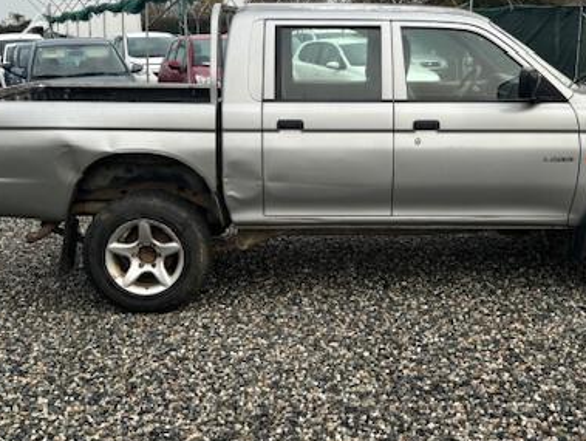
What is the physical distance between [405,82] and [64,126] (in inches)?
80.2

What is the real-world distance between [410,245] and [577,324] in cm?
183

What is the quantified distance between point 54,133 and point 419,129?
7.05 ft

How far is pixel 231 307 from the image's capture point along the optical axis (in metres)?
4.85

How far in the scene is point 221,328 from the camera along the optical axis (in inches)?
178

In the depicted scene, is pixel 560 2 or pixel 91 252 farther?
pixel 560 2

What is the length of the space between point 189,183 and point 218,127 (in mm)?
453

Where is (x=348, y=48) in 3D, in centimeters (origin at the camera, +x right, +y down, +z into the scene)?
(34, -105, 454)

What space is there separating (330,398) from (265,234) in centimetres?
142

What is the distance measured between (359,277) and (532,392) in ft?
6.13

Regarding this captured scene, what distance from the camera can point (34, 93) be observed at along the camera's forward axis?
5607 mm

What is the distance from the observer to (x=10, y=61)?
18512 mm

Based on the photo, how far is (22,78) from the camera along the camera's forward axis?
14427mm

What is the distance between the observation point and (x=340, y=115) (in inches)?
175

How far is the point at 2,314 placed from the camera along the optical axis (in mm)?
4888

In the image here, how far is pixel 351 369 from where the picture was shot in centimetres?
393

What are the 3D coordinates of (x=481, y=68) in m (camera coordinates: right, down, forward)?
(1.16, -0.93, 4.54)

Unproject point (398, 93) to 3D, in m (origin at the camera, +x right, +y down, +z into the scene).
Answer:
(0.63, -0.76, 4.48)

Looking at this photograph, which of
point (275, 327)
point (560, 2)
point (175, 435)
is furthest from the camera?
point (560, 2)

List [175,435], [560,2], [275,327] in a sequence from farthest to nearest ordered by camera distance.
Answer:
1. [560,2]
2. [275,327]
3. [175,435]

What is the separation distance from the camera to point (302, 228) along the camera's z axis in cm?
469

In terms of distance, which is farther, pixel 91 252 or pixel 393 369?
pixel 91 252
